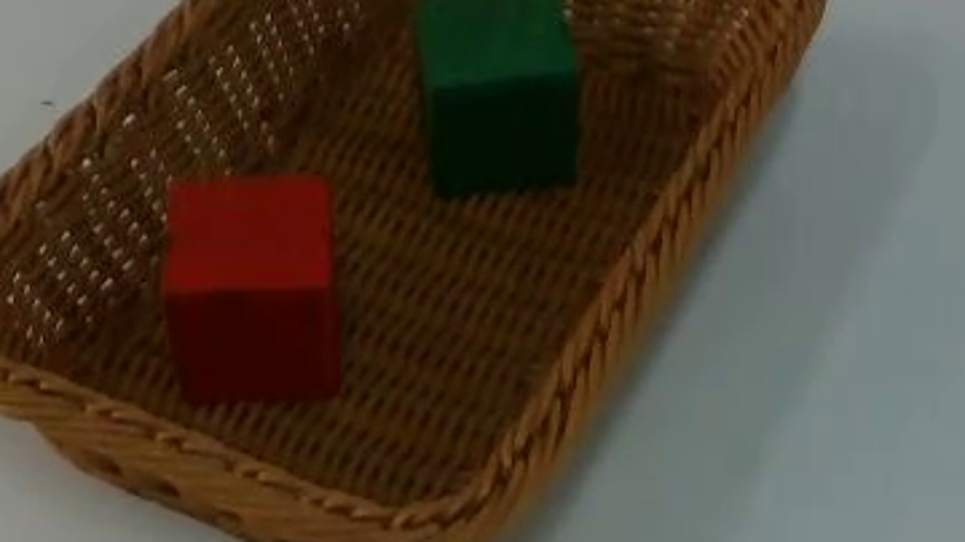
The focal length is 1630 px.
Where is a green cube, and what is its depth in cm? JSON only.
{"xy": [499, 68], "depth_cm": 52.7}
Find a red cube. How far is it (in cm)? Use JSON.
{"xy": [250, 261], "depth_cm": 47.5}
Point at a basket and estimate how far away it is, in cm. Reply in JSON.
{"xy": [494, 309], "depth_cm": 53.0}
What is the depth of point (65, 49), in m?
0.65
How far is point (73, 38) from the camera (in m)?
0.65
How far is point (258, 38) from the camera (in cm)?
57.5
